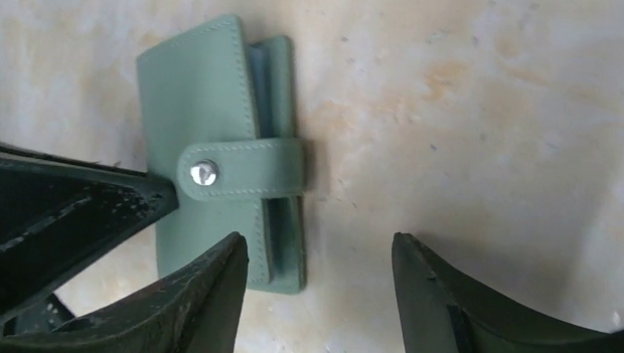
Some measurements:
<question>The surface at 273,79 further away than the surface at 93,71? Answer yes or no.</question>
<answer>no</answer>
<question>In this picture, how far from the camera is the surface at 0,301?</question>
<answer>From where the picture was taken, the surface at 0,301 is about 0.165 meters away.</answer>
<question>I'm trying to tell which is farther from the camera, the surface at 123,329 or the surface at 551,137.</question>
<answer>Of the surface at 123,329 and the surface at 551,137, the camera is farther from the surface at 551,137.</answer>
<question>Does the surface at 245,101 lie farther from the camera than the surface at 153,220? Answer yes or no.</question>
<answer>no</answer>
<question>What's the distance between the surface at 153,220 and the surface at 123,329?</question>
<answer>The surface at 153,220 and the surface at 123,329 sit about 0.130 meters from each other.</answer>
